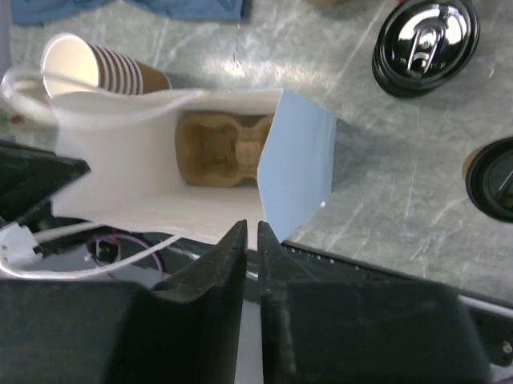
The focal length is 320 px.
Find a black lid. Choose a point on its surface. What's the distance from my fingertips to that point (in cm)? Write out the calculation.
Where the fingertips would meet: at (251, 229), depth ≈ 14.9 cm
Black lid: at (489, 180), depth ≈ 30.4 cm
Forward = object depth − fingertip depth = 30.4 − 14.9 = 15.5 cm
Right of the fingertips ≈ 22.6 cm
Down from the fingertips ≈ -2.8 cm
Total distance = √(forward² + right² + down²) = √(15.5² + 22.6² + (-2.8)²) = 27.5 cm
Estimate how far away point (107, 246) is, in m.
0.64
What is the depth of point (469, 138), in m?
0.39
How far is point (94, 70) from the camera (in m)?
0.37
